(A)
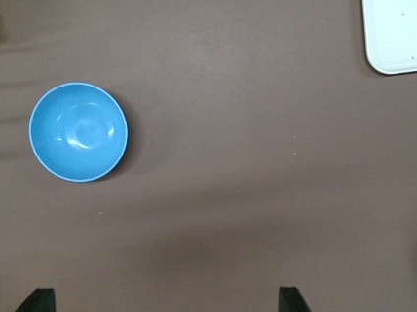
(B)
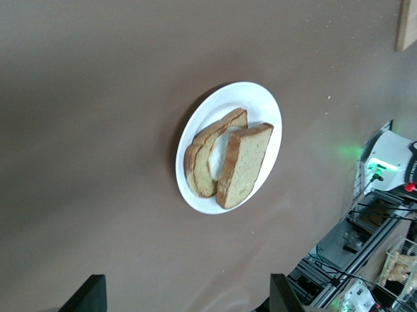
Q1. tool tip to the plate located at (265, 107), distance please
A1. 0.369 m

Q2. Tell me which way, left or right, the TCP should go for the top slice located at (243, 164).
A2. right

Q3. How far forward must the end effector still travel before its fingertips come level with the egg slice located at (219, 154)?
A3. 0.284 m

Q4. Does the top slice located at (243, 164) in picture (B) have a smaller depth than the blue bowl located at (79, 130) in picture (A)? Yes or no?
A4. yes

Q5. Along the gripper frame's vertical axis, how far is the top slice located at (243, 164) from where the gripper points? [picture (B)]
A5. up by 0.054 m

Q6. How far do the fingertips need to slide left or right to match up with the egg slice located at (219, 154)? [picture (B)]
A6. right by 0.031 m

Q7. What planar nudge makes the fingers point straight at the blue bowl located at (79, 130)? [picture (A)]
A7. left by 0.155 m, up by 0.061 m

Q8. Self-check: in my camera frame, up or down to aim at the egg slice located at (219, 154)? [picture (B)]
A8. up

